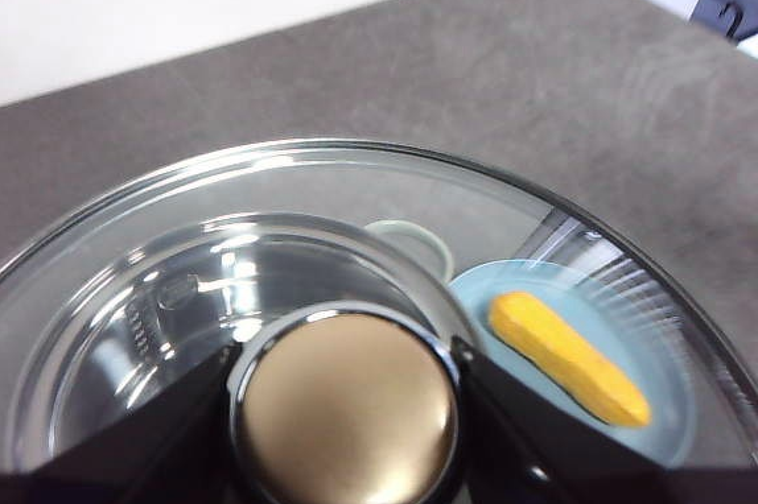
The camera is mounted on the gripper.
> Could you tell me whether the corn @ (568, 358) would fit into a gap 60 millimetres wide? Answer yes or no.
yes
